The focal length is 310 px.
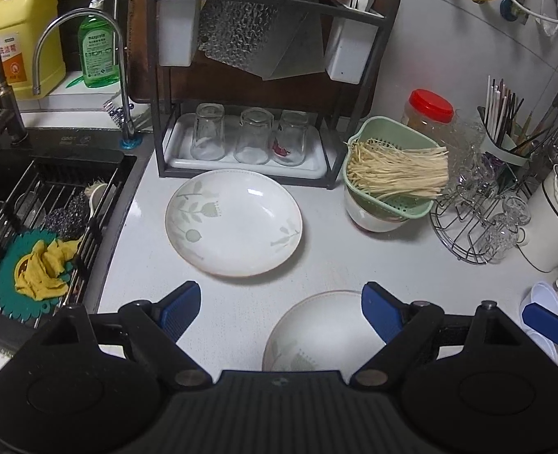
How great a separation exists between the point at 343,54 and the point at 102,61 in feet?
1.614

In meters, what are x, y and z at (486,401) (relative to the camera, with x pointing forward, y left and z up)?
(0.045, -0.043, -0.037)

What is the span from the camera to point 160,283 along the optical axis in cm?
36.0

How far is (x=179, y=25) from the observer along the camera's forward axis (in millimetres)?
290

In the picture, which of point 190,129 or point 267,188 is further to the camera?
point 190,129

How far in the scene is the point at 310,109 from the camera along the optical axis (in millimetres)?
485

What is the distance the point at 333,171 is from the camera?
1.595 feet

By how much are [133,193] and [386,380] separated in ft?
1.516

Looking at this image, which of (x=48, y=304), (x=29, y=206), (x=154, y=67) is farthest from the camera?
(x=29, y=206)

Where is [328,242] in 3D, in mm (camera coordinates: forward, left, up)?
(448, -72, -22)

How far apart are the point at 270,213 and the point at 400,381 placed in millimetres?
389

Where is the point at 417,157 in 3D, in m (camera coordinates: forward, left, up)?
(0.384, -0.189, 0.094)

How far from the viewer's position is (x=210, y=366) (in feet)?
1.015

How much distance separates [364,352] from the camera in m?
0.341

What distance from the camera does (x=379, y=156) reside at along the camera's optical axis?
41.1 centimetres

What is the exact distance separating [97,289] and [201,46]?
0.330 metres

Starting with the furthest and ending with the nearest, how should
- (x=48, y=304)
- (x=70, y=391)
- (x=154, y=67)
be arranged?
1. (x=48, y=304)
2. (x=154, y=67)
3. (x=70, y=391)

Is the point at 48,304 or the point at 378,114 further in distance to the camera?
the point at 378,114

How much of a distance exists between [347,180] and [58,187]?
55.5cm

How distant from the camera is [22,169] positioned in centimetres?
44.1

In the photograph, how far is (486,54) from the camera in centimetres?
43.8

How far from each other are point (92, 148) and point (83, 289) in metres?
0.270

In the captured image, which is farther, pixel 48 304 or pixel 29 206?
pixel 29 206
